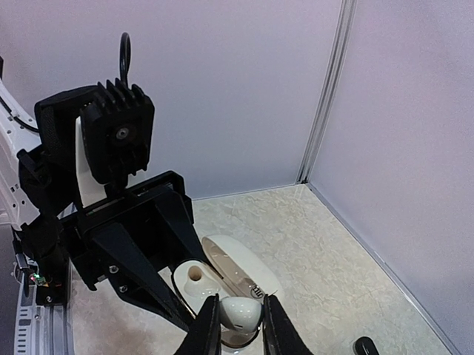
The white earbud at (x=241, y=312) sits 13 millimetres from the gripper's fingertips.
